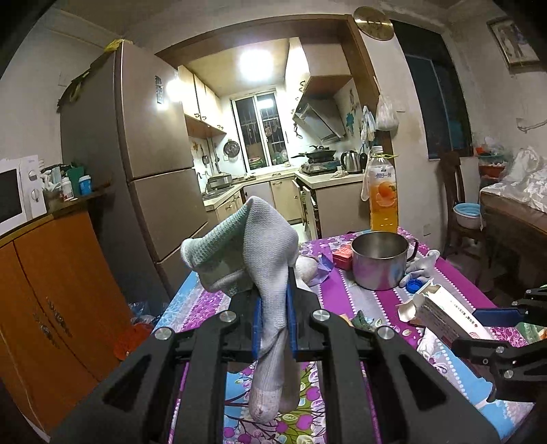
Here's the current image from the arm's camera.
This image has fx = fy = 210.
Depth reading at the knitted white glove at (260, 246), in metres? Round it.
0.1
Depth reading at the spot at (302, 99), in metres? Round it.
2.0
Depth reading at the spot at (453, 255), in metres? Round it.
1.4
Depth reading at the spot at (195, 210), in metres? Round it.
1.1
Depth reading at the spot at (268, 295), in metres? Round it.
0.1
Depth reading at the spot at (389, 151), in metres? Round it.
1.3
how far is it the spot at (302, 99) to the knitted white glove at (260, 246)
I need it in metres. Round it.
2.4
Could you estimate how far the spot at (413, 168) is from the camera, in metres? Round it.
1.3
